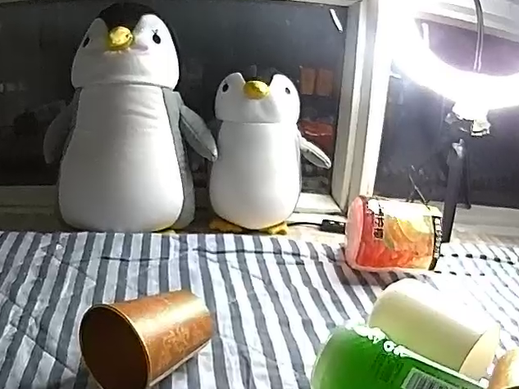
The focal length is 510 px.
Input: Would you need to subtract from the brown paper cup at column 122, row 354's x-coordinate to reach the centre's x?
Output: no
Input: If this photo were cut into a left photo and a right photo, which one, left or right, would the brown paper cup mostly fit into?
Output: left
